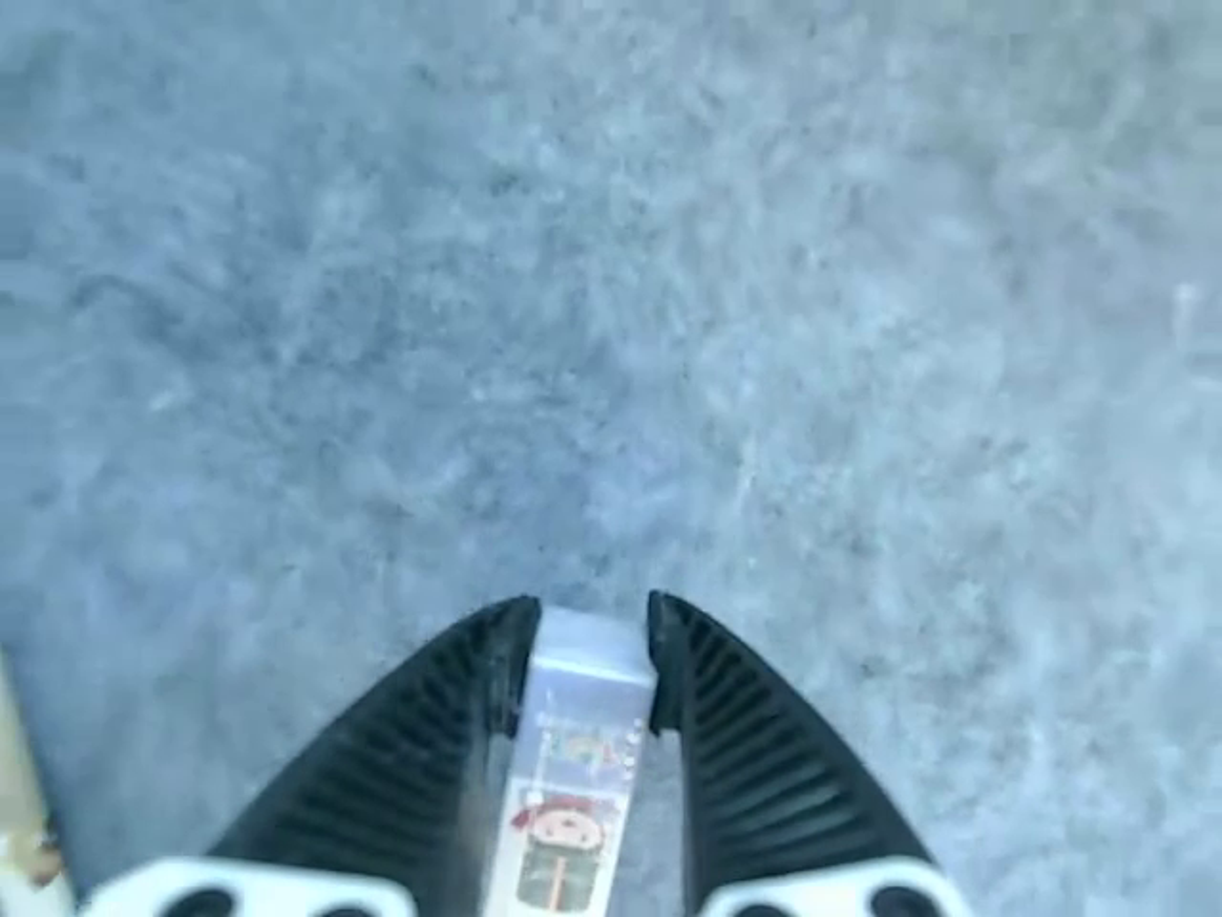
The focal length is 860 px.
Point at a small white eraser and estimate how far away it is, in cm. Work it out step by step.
Location: (569, 755)
Edges: (512, 759), (633, 784)
Span in the image = √((633 − 512)² + (784 − 759)²) = 124 px
Real span ≈ 1.7 cm
Depth = focal length × real span ÷ span in the image = 860 × 1.7 ÷ 124 = 11.8 cm
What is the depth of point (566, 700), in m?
0.114
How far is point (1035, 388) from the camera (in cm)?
14.3
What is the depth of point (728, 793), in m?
0.090
